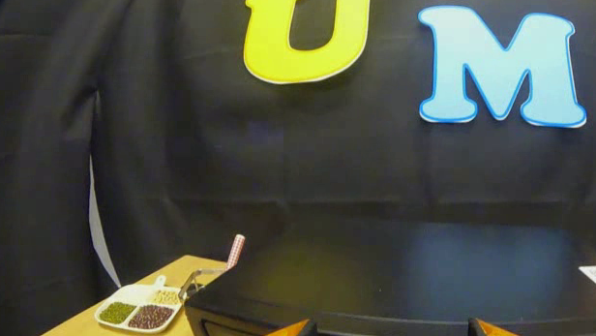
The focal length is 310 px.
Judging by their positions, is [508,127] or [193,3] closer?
[508,127]

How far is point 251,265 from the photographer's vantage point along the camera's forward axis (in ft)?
0.715

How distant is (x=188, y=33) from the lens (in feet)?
2.266

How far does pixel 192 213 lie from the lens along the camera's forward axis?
67.9 cm

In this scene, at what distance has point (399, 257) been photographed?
0.717 feet

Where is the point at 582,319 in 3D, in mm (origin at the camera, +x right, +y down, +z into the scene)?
(144, 93, 93)

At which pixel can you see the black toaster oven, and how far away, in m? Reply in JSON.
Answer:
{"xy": [431, 278], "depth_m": 0.178}

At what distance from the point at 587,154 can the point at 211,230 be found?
0.812 metres

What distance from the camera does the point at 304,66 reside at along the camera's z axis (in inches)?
22.85

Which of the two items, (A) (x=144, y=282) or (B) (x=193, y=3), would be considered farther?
(B) (x=193, y=3)

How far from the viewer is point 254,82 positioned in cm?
61.9

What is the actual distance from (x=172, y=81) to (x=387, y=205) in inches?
23.63

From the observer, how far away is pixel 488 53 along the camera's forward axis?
0.471 m

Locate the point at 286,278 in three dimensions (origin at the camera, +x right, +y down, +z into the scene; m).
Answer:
(-0.011, 0.082, 0.196)

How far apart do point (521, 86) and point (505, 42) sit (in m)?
0.113

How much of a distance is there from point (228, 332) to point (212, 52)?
668 mm

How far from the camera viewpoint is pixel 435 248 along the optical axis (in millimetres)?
229
